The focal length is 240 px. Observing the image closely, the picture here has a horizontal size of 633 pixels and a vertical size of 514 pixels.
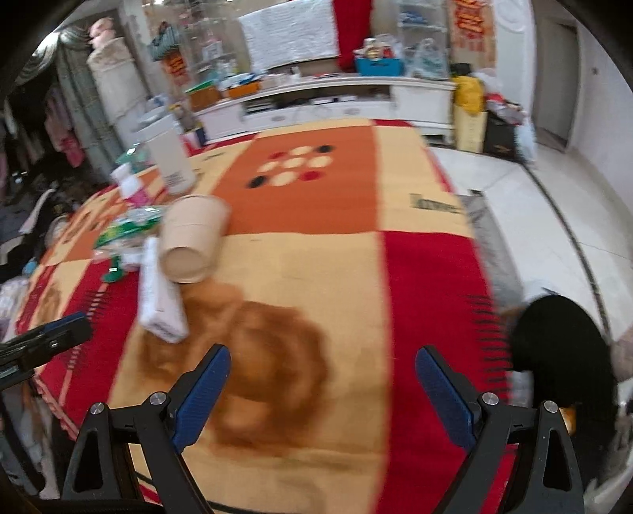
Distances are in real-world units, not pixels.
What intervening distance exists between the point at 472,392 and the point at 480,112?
1.809 m

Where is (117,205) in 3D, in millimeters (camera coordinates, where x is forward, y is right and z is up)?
(455, -527, 197)

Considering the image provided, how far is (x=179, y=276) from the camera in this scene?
219 mm

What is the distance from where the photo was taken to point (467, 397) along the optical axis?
0.068 meters

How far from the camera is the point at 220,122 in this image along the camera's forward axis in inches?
60.44

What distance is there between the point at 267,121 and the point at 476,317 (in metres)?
1.892

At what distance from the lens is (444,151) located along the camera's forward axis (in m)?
1.320

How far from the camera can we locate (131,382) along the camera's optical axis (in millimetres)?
172

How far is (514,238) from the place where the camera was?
812 mm

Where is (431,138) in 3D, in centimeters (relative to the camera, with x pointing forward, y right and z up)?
(140.1, 80.9, 102.4)

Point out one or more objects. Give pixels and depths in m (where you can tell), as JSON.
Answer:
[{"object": "green label", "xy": [127, 231], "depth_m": 0.215}, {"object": "tall white bottle", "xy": [170, 166], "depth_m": 0.341}, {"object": "white cabinet", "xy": [336, 99], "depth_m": 1.371}, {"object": "black bag", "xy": [562, 356]}, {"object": "brown paper cup", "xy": [192, 237], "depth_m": 0.206}]

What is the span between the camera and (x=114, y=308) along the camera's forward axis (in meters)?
0.236

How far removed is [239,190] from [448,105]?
1.652 m

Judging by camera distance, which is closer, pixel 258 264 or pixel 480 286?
pixel 480 286

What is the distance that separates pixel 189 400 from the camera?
7.1 cm

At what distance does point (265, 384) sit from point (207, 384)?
8.1 centimetres

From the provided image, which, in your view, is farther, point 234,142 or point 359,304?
point 234,142

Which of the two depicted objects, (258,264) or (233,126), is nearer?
(258,264)
